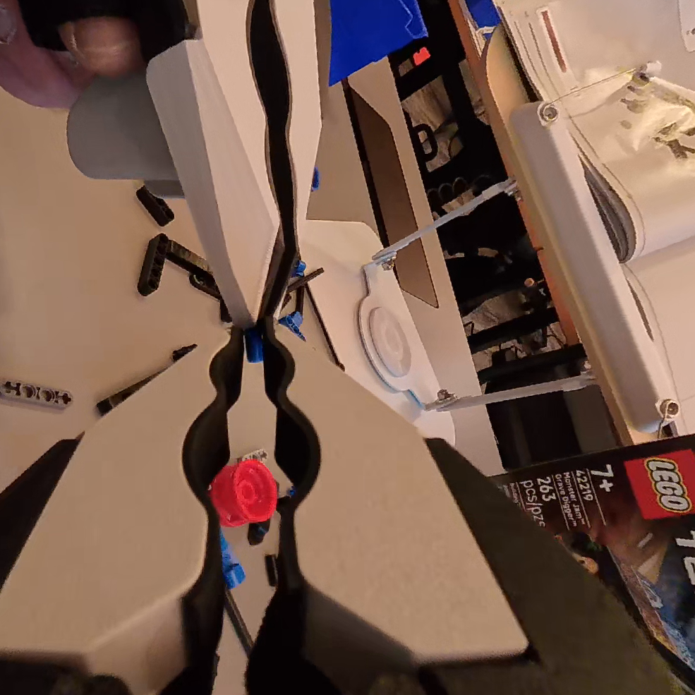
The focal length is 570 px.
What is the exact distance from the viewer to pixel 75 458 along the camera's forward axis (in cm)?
8.2

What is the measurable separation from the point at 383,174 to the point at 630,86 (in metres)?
0.294

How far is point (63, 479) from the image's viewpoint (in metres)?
0.078

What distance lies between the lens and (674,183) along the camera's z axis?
379 millimetres

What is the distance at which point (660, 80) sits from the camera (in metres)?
0.413

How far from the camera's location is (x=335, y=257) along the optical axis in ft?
1.559

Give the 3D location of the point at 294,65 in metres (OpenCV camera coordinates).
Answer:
(-0.017, -0.075, 0.158)

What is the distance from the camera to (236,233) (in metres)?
0.135

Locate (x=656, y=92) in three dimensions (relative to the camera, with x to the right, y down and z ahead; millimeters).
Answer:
(186, -157, 408)

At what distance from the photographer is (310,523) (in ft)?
0.254

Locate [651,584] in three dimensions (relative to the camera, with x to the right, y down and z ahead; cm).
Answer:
(14.3, 11.8, 30.0)

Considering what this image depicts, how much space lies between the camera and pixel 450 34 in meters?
2.435

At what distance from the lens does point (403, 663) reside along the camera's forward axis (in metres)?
0.063
